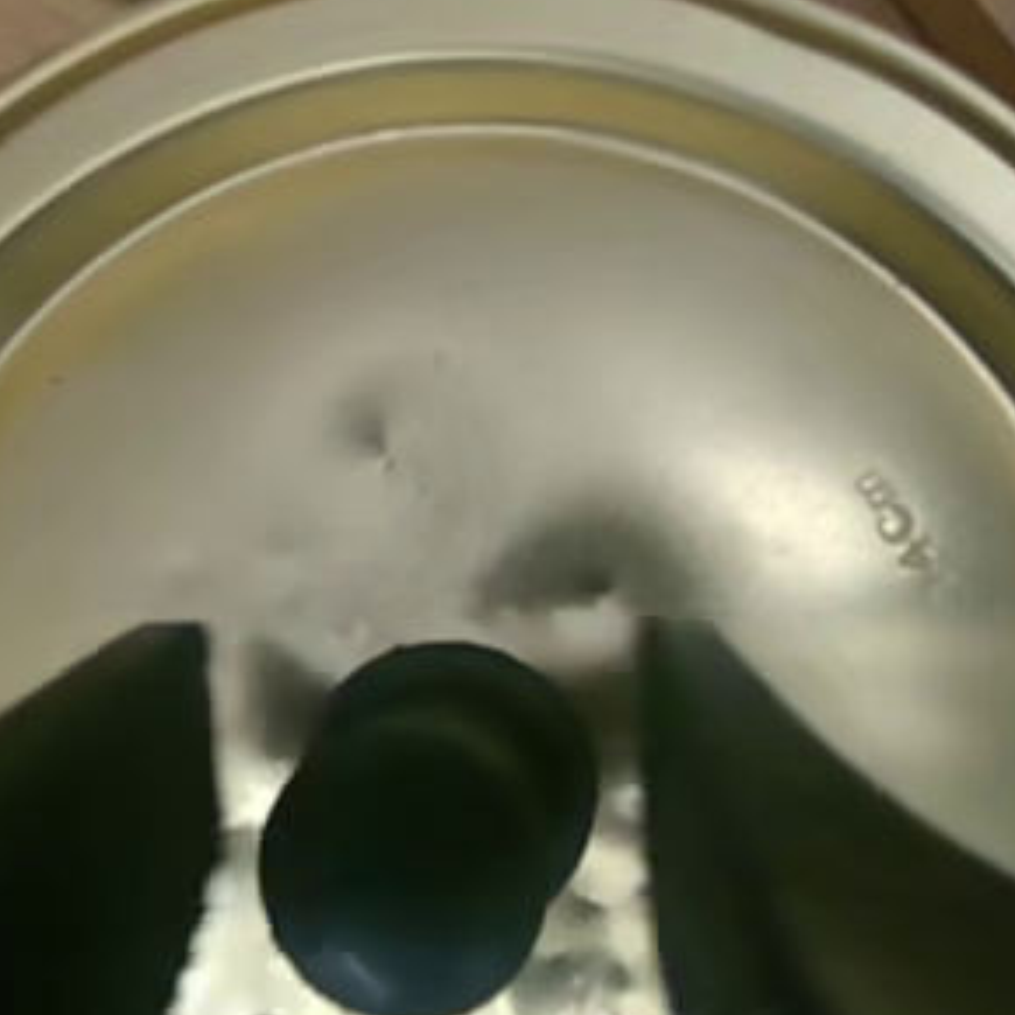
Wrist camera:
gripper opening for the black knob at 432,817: 2.3 cm
